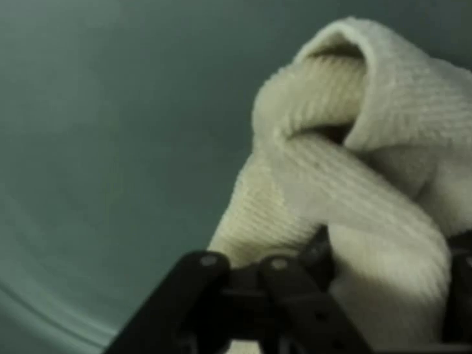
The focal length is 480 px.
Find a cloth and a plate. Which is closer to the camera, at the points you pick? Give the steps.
Cloth: at (392, 141), depth ≈ 12.6 cm
Plate: at (64, 63), depth ≈ 16.5 cm
Depths: 12.6 < 16.5
Closer to the camera: cloth
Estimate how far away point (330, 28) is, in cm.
12.7
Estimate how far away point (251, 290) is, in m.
0.121
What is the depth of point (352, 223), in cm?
12.7
